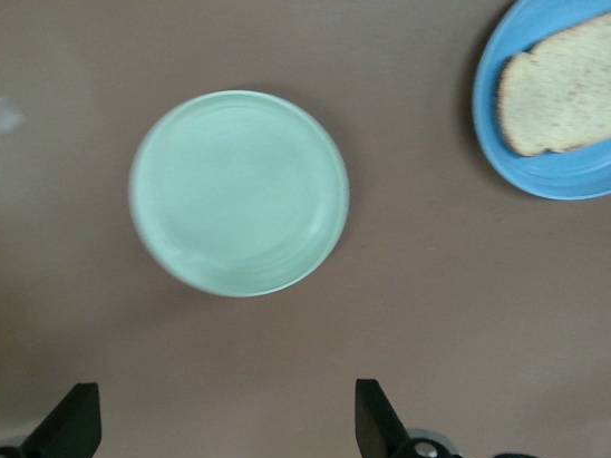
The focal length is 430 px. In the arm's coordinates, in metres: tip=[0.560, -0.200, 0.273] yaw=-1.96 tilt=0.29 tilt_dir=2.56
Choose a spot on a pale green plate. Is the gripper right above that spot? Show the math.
Pale green plate: pixel (240, 192)
Where the gripper would land: (262, 190)
Error right in the image ≈ -0.022 m
Error up in the image ≈ -0.002 m
Image right, in the arm's axes = (cos(yaw), sin(yaw)) = (cos(-1.96), sin(-1.96)) = (-0.379, -0.925)
Image up, in the arm's axes = (-sin(yaw), cos(yaw)) = (0.925, -0.379)
Move = error right × image right + error up × image up = -0.022 × (-0.379, -0.925) + (-0.002) × (0.925, -0.379) = (0.006, 0.021) m
Target = tip + move = (0.560, -0.200) + (0.006, 0.021) = (0.566, -0.179) m
Length of the move = √(0.006² + 0.021²) = 0.022 m
Lined up (within 0.02 m)? 0.022 ≥ 0.02, so no
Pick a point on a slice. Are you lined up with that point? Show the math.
Slice: pixel (561, 101)
Where the gripper would land: (262, 190)
Error right in the image ≈ 0.257 m
Error up in the image ≈ 0.079 m
Image right, in the arm's axes = (cos(yaw), sin(yaw)) = (cos(-1.96), sin(-1.96)) = (-0.379, -0.925)
Image up, in the arm's axes = (-sin(yaw), cos(yaw)) = (0.925, -0.379)
Move = error right × image right + error up × image up = 0.257 × (-0.379, -0.925) + 0.079 × (0.925, -0.379) = (-0.024, -0.268) m
Target = tip + move = (0.560, -0.200) + (-0.024, -0.268) = (0.536, -0.468) m
Length of the move = √((-0.024)² + (-0.268)²) = 0.269 m
Lined up (within 0.02 m)? 0.269 ≥ 0.02, so no
